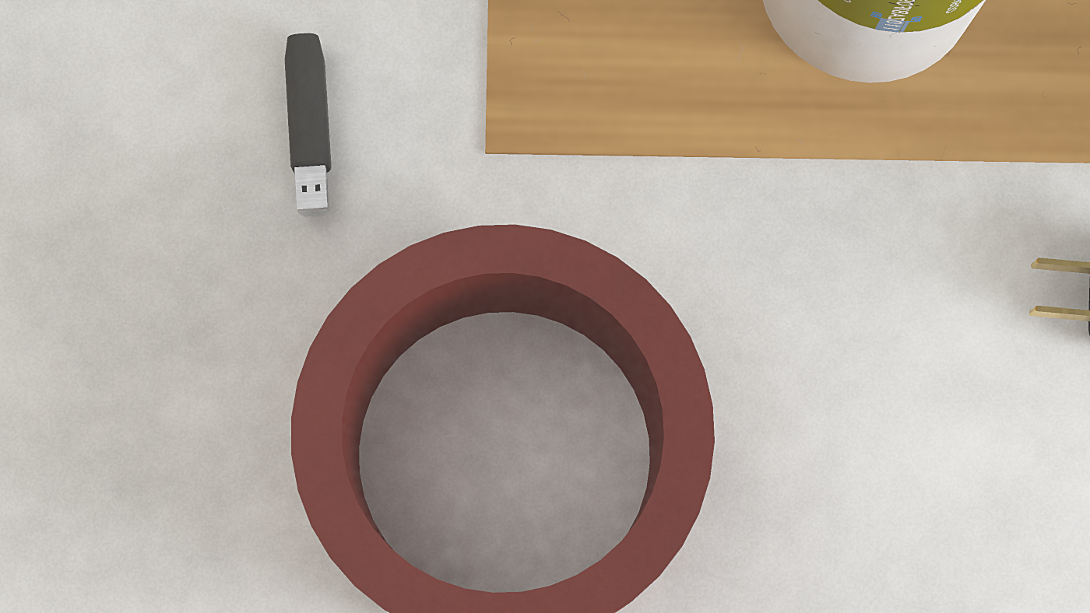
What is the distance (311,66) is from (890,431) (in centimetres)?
18.1

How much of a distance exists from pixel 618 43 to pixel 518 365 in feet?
0.305

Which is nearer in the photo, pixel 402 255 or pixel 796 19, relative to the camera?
pixel 402 255

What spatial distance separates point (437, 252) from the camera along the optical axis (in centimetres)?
44.3

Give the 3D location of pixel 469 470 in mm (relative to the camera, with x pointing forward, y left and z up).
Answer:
(480, 20, -43)

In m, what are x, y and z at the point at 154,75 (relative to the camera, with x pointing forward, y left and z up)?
(0.501, 0.106, 0.063)

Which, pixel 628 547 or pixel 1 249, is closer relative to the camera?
pixel 628 547

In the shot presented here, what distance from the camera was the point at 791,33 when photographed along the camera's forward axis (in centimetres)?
49.5

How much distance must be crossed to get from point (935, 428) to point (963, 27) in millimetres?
105

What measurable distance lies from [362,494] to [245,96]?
0.374 ft

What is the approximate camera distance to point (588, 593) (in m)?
0.427

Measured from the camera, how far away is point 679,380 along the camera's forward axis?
1.434ft

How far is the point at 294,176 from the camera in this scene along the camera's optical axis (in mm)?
495

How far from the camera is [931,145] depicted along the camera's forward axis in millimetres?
498

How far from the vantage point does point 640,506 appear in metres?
0.479

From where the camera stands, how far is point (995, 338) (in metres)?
0.489

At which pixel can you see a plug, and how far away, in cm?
(307, 122), 48.6 cm
